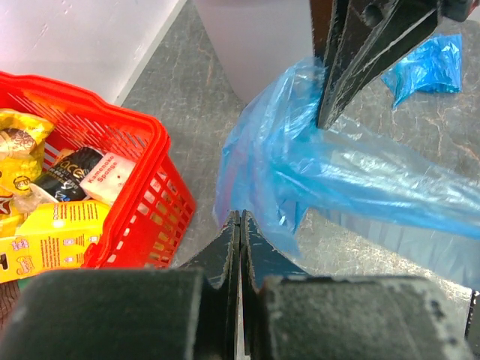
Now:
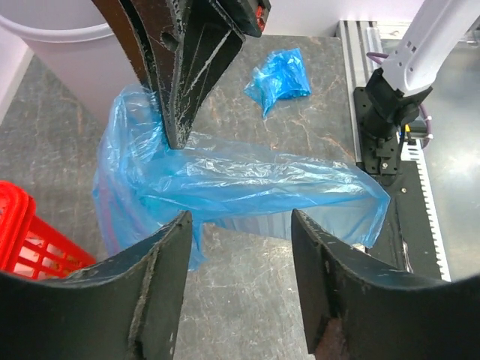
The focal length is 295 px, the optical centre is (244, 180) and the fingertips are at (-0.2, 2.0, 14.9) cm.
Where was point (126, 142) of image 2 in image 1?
[284, 114]
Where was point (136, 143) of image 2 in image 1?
[292, 117]
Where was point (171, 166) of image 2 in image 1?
[315, 148]
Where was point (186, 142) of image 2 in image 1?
[332, 123]
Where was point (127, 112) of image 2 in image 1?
[293, 84]
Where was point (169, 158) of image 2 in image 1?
[311, 137]
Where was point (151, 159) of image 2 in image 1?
[298, 135]
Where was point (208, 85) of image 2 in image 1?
[377, 69]
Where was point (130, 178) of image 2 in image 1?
[274, 151]
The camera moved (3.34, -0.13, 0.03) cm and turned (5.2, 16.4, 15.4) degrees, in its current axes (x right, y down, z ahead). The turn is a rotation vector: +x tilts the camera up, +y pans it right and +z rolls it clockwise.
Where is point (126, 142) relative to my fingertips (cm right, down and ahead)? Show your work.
In image 1: (284, 114)
Lens distortion: small
Without the rotation = (284, 114) rotated by (-5.2, -16.4, -15.4) degrees = (185, 144)
Disparity in x = 185 − 126 = 59 px
Pixels from centre = 185 − 244 = -59 px
Depth = (focal length × move right − pixels from centre × move ahead) ÷ disparity = (295 × 3.34 − (-59) × 0.03) ÷ 59 = (985.3 − (-1.77)) ÷ 59 = 987.07 ÷ 59 = 16.7 cm
Right of the camera = (x − centre x) × depth ÷ focal length = (126 − 244) × 16.7 ÷ 295 = -6.7 cm
Down from the camera = (y − centre y) × depth ÷ focal length = (142 − 180) × 16.7 ÷ 295 = -2.2 cm
From the fingertips = (right, down, depth) − fingertips = (-6.7, -2.2, 16.7) − (-0.2, 2.0, 14.9) = (-6.5, -4.2, 1.8) cm
Between the fingers? no
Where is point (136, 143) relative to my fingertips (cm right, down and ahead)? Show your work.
In image 1: (292, 117)
Lens distortion: small
Without the rotation = (292, 117) rotated by (-5.2, -16.4, -15.4) degrees = (193, 145)
Disparity in x = 193 − 136 = 57 px
Pixels from centre = 193 − 244 = -51 px
Depth = (focal length × move right − pixels from centre × move ahead) ÷ disparity = (295 × 3.34 − (-51) × 0.03) ÷ 57 = (985.3 − (-1.53)) ÷ 57 = 986.83 ÷ 57 = 17.3 cm
Right of the camera = (x − centre x) × depth ÷ focal length = (136 − 244) × 17.3 ÷ 295 = -6.3 cm
Down from the camera = (y − centre y) × depth ÷ focal length = (143 − 180) × 17.3 ÷ 295 = -2.2 cm
From the fingertips = (right, down, depth) − fingertips = (-6.3, -2.2, 17.3) − (-0.2, 2.0, 14.9) = (-6.1, -4.2, 2.4) cm
Between the fingers? no
